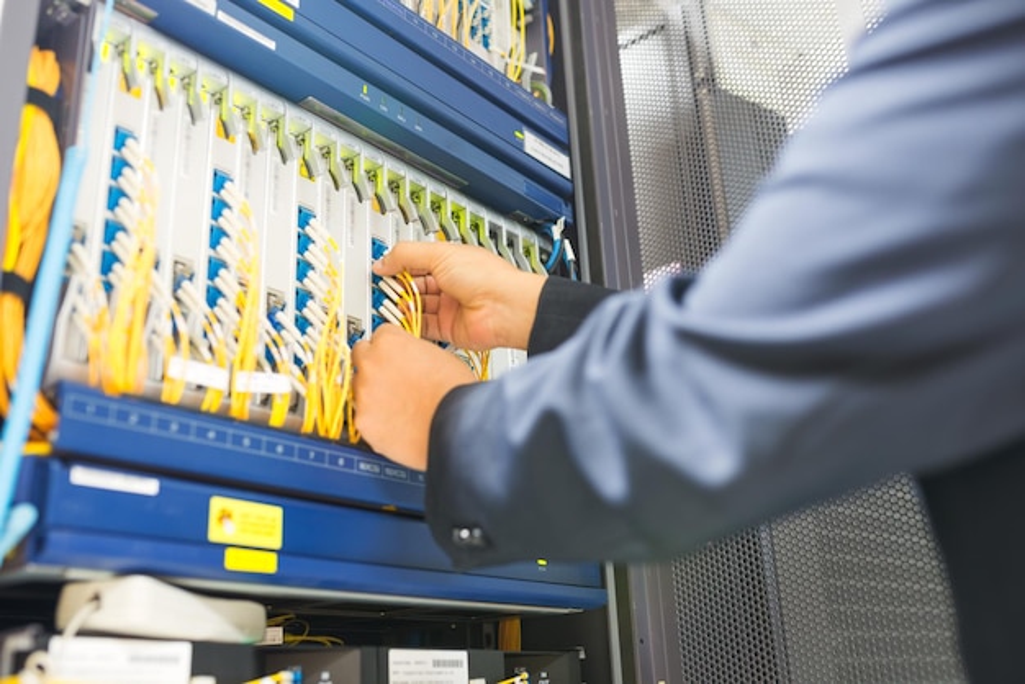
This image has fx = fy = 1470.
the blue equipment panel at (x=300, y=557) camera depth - 115 centimeters
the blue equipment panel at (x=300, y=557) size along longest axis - 44 centimeters
